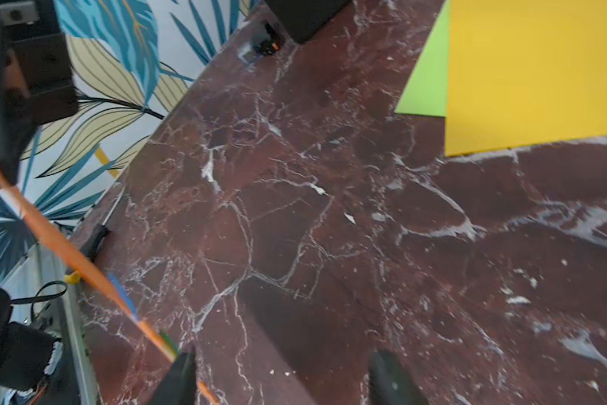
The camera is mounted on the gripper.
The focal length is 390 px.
To slide the lime green document at column 425, row 91 toward the yellow document at column 559, row 57, which way should I push it, left or right, from the camera's view?
Answer: right
If the yellow document at column 559, row 57 were shoved to the left across the picture, would it head toward the edge or the middle?
Answer: the middle
Would a gripper nudging the lime green document at column 425, row 91 straight to the image's vertical midline push it right or left?
Answer: left
